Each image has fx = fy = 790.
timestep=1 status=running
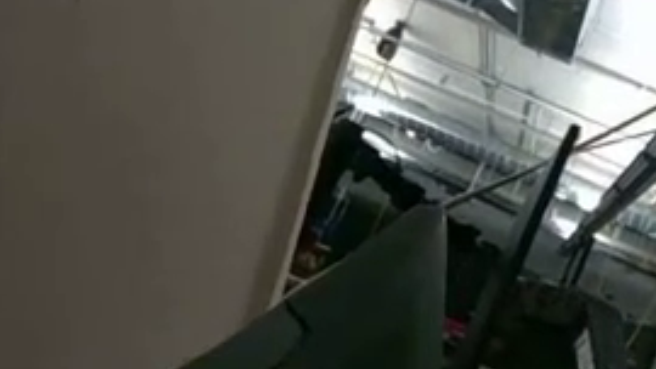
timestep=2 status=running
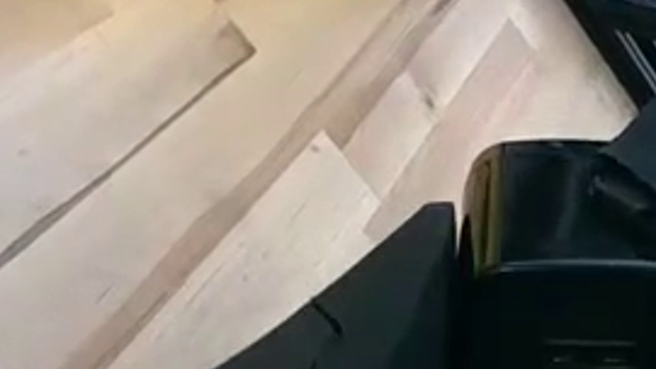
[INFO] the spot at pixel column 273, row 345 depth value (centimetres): 7.1
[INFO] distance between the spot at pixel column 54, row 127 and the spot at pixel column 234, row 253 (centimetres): 7.5
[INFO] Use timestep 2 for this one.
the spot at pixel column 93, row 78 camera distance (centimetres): 29.1
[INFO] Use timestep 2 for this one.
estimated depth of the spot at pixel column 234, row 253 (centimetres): 30.6
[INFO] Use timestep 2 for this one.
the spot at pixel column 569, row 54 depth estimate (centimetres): 53.2
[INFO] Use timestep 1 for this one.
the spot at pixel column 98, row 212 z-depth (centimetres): 22.9
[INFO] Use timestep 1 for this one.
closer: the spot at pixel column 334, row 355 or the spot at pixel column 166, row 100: spot at pixel column 334, row 355
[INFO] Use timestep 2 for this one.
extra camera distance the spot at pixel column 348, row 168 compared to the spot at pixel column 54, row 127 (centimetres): 8.1
